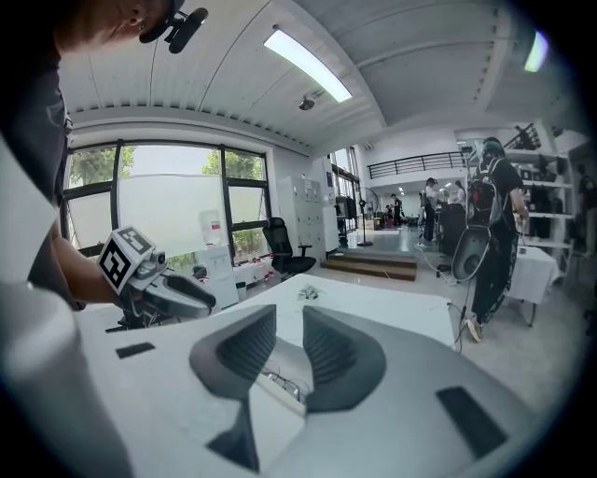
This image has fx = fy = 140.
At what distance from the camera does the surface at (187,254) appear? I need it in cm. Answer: 197.1 centimetres
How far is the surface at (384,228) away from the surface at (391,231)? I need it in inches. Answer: 14.4 inches
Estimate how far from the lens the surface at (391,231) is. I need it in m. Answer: 4.320 metres
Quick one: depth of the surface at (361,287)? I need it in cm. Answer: 55.1 centimetres
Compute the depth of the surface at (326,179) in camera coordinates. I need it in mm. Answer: 3786 millimetres
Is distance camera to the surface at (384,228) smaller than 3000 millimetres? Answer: Nope
